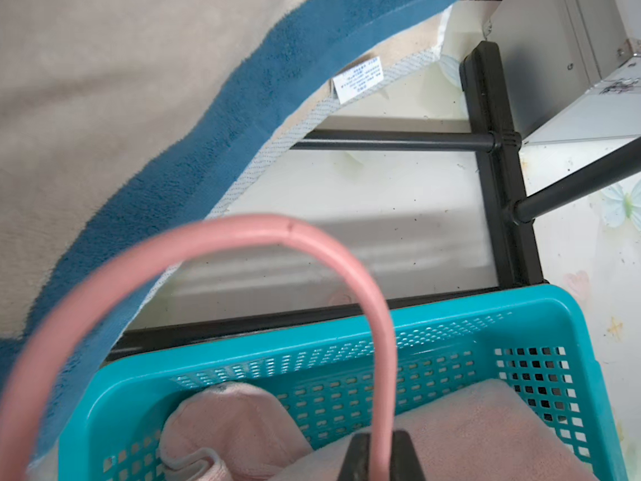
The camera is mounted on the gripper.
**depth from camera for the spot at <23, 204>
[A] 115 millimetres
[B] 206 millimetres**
[A] 115 millimetres

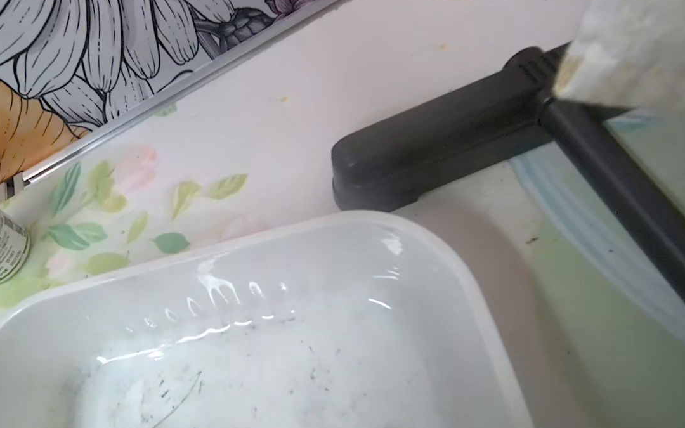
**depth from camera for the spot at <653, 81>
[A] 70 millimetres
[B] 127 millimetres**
[B] 127 millimetres

